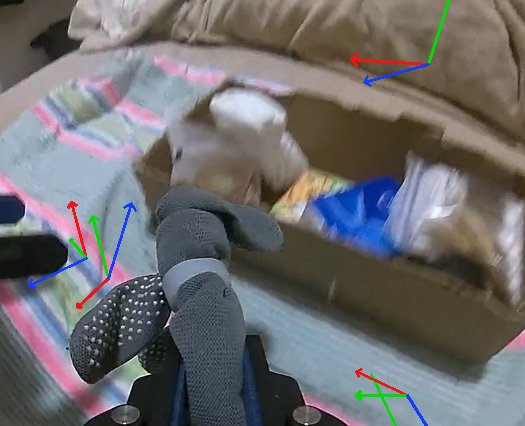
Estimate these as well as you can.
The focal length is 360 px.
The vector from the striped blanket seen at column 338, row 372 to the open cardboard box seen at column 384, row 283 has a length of 0.060 meters.
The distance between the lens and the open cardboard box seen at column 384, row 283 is 0.177 meters.
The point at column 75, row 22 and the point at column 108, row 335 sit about 0.860 meters from each other.
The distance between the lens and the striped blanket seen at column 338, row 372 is 0.192 meters.
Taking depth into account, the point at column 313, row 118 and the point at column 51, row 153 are 0.284 meters apart.
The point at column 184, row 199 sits 0.131 meters from the camera.
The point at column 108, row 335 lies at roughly 0.105 meters from the camera.
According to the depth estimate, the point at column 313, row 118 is 0.277 meters from the camera.
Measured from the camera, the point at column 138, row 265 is 0.251 meters away.
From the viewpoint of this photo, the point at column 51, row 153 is 0.354 meters away.
